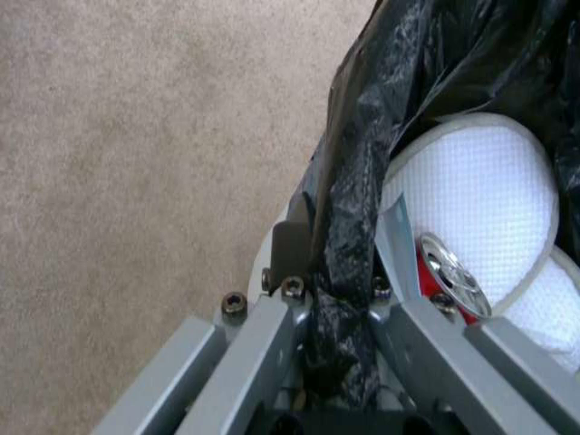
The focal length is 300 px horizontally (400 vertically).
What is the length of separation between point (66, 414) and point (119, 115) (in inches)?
10.00

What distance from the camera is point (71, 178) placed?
331mm

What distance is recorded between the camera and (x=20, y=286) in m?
0.29

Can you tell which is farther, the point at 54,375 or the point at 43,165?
the point at 43,165

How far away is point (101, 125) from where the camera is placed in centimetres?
36.0

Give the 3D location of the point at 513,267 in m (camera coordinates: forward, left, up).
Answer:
(0.196, -0.149, -0.026)

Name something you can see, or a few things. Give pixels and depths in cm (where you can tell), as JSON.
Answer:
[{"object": "can", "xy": [451, 283], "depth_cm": 17.8}, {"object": "black bag", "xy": [356, 199]}]

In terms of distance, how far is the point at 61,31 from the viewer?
373 millimetres

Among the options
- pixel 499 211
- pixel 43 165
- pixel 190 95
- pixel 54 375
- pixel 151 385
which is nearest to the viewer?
pixel 151 385

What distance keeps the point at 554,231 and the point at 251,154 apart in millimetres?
342

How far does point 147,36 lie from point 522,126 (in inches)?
17.49

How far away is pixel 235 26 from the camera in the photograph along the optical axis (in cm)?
49.0

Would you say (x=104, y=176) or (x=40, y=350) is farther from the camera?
(x=104, y=176)

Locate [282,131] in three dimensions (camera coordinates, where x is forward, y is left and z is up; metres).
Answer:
(0.470, 0.010, 0.100)

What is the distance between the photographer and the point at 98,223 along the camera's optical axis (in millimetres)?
330

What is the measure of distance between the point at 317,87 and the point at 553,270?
0.41m

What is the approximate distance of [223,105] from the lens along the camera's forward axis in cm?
43.8

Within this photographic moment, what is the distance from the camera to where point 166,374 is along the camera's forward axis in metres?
0.07
